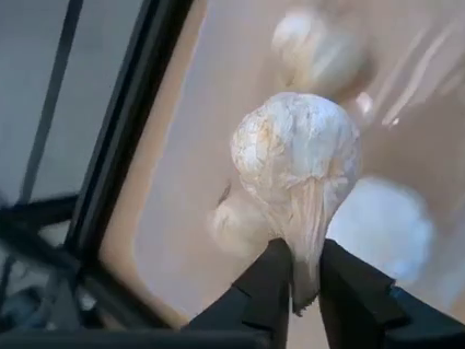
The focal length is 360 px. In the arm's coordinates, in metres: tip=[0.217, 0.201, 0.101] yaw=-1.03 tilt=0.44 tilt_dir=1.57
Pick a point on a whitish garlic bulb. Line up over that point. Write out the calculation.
Whitish garlic bulb: pixel (320, 53)
Where the gripper would land: (353, 214)
Error right in the picture ≈ -0.021 m
Error up in the picture ≈ 0.090 m
Picture right, in the arm's axes = (cos(yaw), sin(yaw)) = (cos(-1.03), sin(-1.03)) = (0.515, -0.857)
Picture up, in the arm's axes = (-sin(yaw), cos(yaw)) = (0.857, 0.515)
Move = error right * picture right + error up * picture up = -0.021 * (0.515, -0.857) + 0.090 * (0.857, 0.515) = (0.066, 0.064) m
Target = tip + move = (0.217, 0.201) + (0.066, 0.064) = (0.283, 0.265) m
Length of the move = sqrt(0.066^2 + 0.064^2) = 0.092 m
Already lined up (within 0.02 m)? 0.092 >= 0.02, so no
